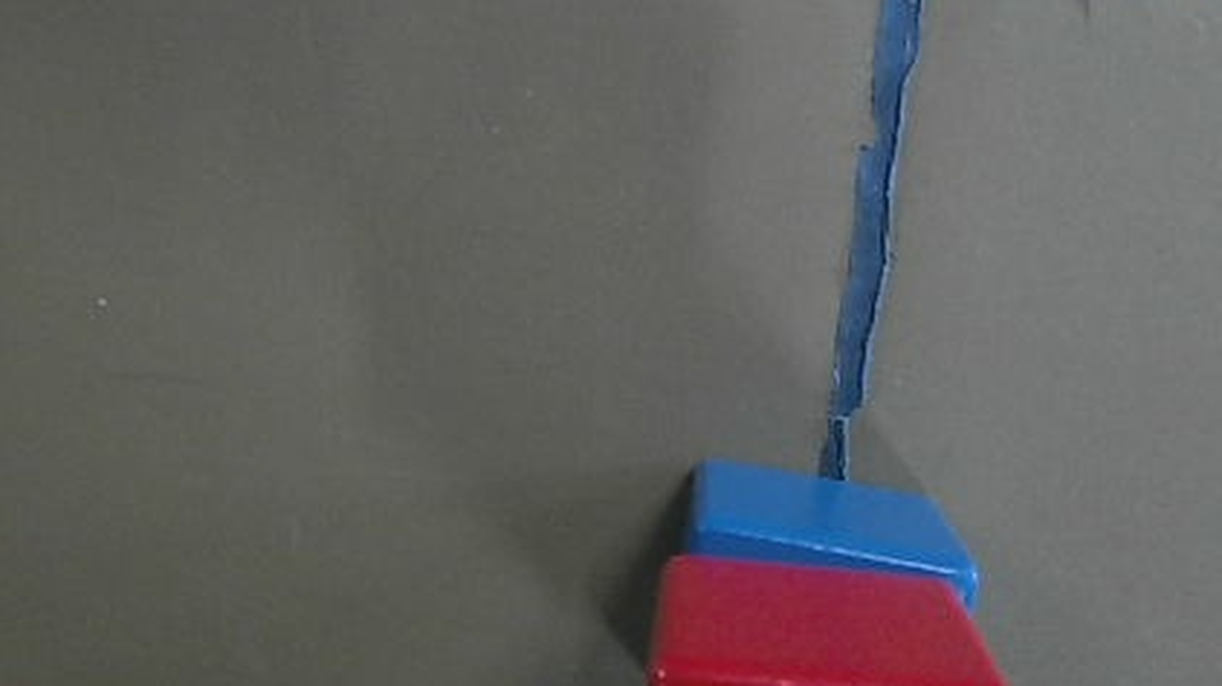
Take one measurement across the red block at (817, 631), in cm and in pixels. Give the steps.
True size ≈ 5.1 cm
Edge pixels: (656, 629), (980, 634)
Size in the image = √((980 - 656)² + (634 - 629)²) = 324 px
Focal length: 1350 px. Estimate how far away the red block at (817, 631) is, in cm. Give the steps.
Distance from the camera = focal length · true size / size in the image = 1350 · 5.1 / 324 = 21.2 cm
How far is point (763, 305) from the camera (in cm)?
28.1
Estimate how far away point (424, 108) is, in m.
0.279
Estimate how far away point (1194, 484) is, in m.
0.285
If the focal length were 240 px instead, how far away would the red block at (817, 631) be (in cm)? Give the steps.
Distance from the camera = focal length · true size / size in the image = 240 · 5.1 / 324 = 3.8 cm
